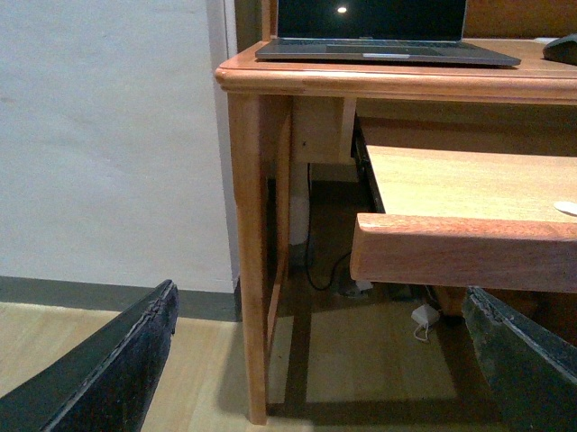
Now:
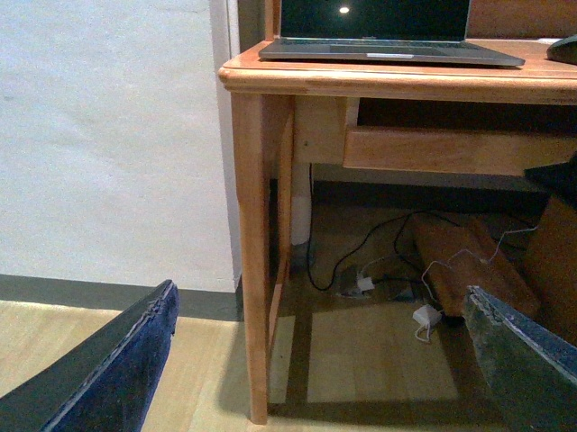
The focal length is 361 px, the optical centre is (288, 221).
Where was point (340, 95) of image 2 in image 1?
[337, 96]
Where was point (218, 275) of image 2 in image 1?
[217, 276]
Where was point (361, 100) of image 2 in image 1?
[358, 100]
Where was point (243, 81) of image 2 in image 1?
[240, 81]
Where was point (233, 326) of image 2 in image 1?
[232, 326]
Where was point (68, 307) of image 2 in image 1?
[66, 308]
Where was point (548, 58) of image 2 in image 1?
[544, 57]
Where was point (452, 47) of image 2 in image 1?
[448, 47]
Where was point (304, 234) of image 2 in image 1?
[302, 234]
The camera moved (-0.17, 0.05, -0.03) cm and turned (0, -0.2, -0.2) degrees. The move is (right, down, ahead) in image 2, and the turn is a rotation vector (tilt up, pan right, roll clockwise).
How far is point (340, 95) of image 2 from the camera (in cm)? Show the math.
In image 1: (337, 96)
Lens distortion: small
With the camera's turn undone = (337, 96) rotated by (0, 0.2, 0.2) degrees = (339, 96)
Shift in x = 339 - 340 = -1 px, too small to triangulate
Depth ≈ 37.9 cm
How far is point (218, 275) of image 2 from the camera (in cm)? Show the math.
In image 1: (217, 276)
Lens distortion: small
With the camera's turn undone = (217, 276) rotated by (0, 0.2, 0.2) degrees = (218, 276)
Shift in y = 276 - 275 = 1 px, too small to triangulate
Depth ≈ 92.5 cm
